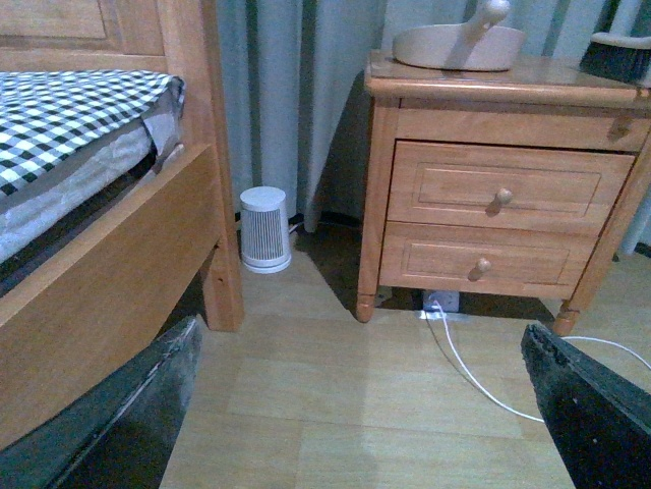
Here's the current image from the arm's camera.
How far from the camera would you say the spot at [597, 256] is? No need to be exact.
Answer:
737 millimeters.
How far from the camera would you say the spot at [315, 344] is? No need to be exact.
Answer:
843 millimeters.
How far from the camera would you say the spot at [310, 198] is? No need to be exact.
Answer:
1128 millimeters.
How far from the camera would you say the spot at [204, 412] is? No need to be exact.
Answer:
702 millimeters.
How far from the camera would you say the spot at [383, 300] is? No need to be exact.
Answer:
969 millimeters.
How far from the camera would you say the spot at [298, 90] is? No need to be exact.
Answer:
1009 millimeters.
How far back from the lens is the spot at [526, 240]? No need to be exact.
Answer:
735 millimeters.
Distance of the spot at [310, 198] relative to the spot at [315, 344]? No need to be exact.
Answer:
444 millimeters.
